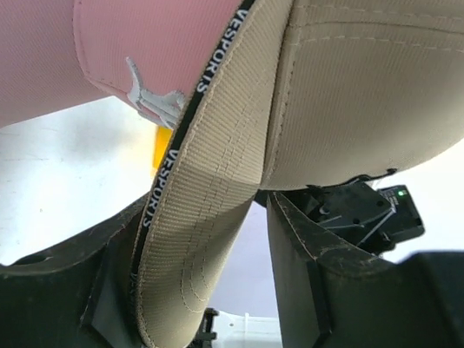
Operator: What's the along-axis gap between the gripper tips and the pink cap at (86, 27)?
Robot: Approx. 3.8 cm.
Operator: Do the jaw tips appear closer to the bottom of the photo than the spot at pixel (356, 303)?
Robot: No.
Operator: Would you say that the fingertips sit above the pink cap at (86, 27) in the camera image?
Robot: No.
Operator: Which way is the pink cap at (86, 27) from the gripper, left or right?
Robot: Left, I think.
